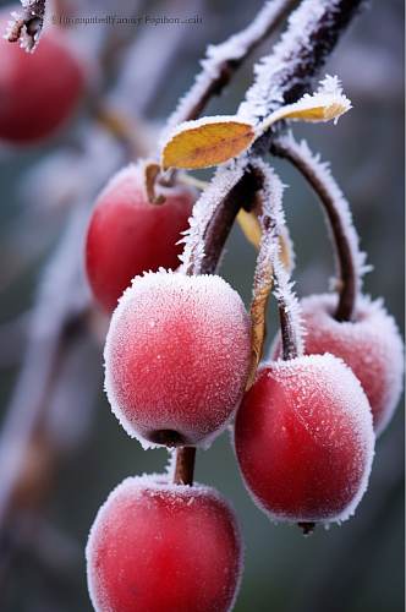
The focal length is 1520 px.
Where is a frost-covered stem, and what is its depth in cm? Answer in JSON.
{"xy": [275, 260], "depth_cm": 23.0}
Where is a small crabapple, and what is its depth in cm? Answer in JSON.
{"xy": [176, 358], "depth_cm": 21.9}
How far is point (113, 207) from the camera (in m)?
0.259
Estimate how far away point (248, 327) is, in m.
0.224
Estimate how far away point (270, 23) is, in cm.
26.6
